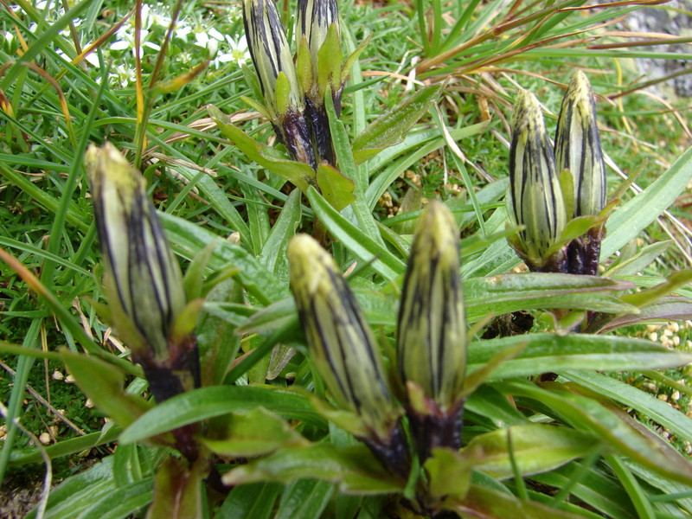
From the lens, the flower bud seen at (433,333) is about 124 mm away.
The flower bud seen at (433,333) has a width of 10 mm.
In this image, the depth of the green leaf seen at (219,406) is roughly 135 mm.
